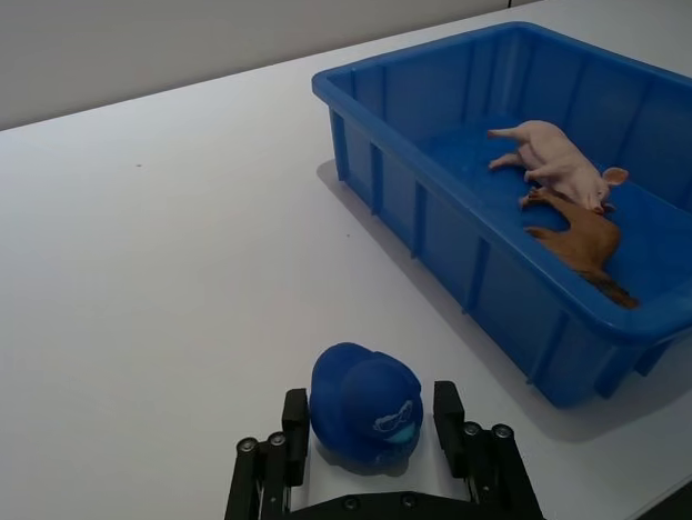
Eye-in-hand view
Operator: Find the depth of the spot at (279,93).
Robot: 41.0 centimeters
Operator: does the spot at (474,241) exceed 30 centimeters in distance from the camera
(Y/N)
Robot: N
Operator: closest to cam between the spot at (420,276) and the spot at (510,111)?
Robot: the spot at (420,276)
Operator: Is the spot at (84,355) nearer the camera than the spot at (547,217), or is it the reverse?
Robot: the spot at (84,355)
